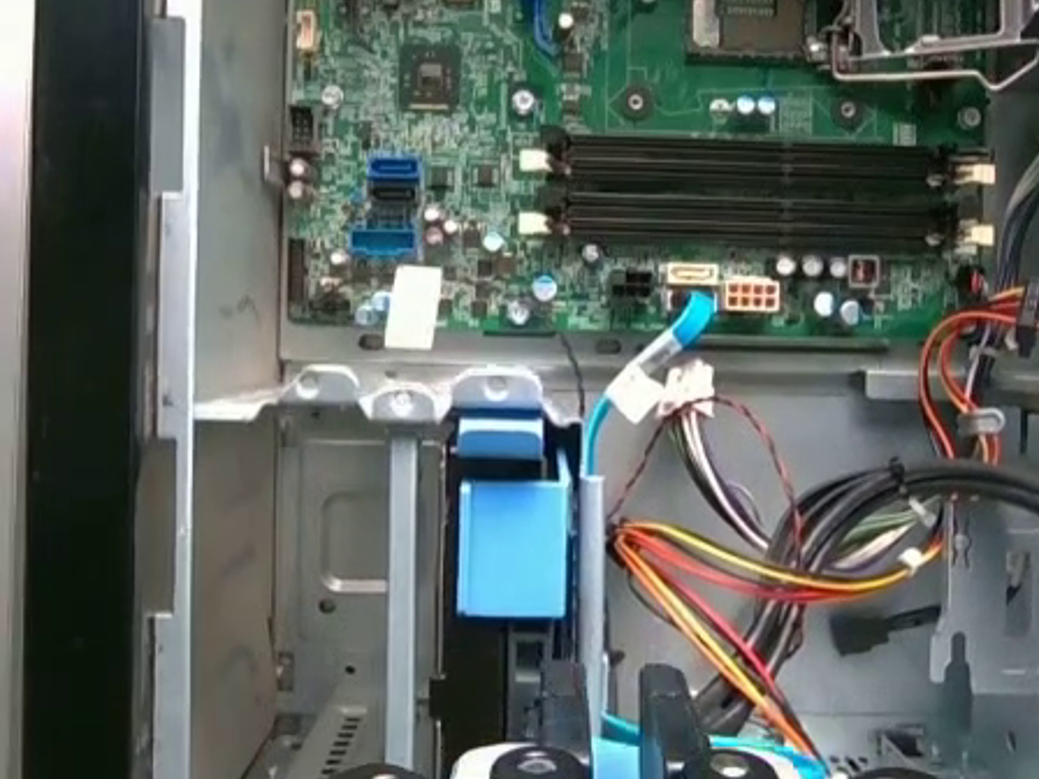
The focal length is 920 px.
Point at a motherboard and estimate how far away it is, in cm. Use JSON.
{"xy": [641, 42], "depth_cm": 31.7}
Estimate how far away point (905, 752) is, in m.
0.32
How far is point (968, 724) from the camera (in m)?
0.33
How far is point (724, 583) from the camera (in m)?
0.26
